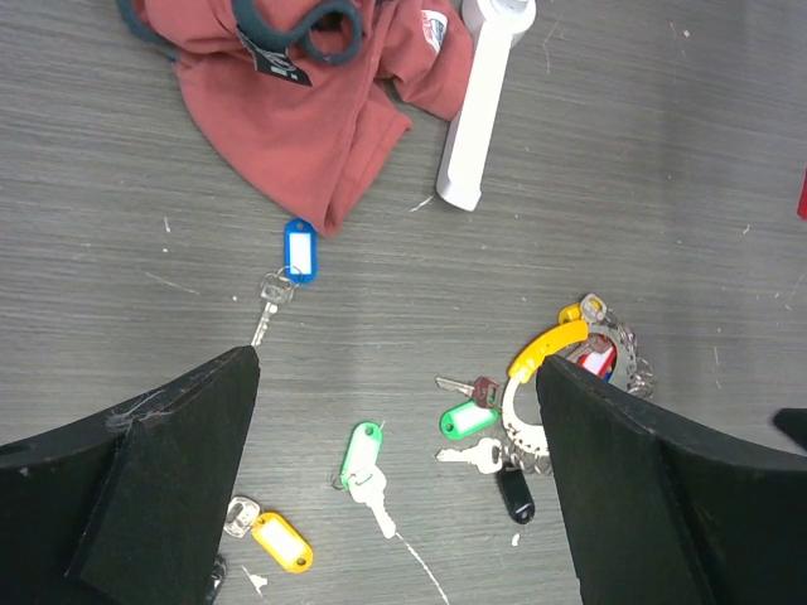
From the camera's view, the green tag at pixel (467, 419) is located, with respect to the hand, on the right.
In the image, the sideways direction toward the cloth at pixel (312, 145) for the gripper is left.
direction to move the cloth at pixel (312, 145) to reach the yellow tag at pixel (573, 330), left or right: right
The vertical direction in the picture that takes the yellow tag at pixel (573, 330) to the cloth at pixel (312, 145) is up.
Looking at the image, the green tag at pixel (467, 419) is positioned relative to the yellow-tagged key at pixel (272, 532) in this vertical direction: up.
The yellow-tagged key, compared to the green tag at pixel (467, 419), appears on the left side in the image.
